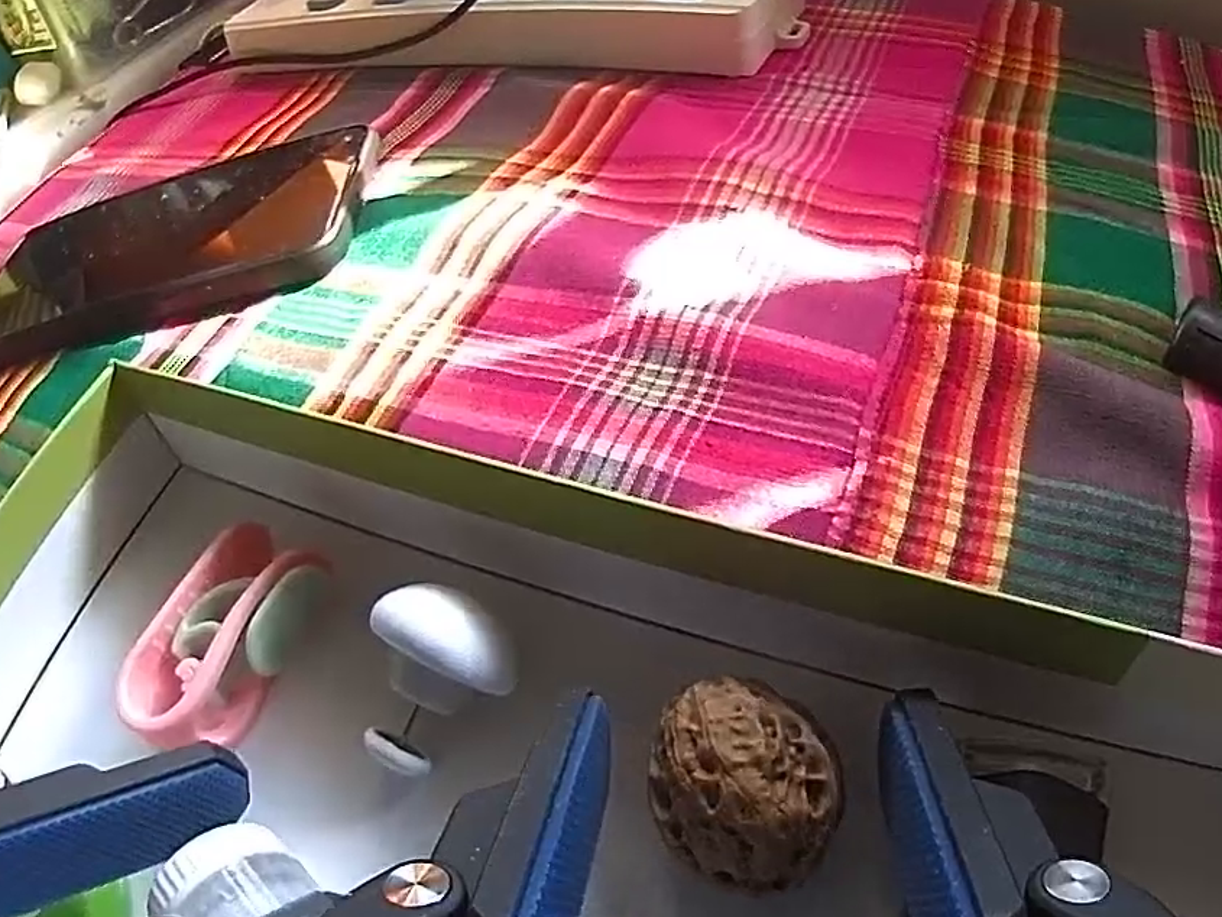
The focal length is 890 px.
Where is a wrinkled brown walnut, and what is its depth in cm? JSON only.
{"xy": [745, 799], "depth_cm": 10.9}
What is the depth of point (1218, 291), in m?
0.207
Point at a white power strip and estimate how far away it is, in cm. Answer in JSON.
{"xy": [527, 10], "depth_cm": 27.9}
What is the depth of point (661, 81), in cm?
28.0
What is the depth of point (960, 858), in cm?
8.2
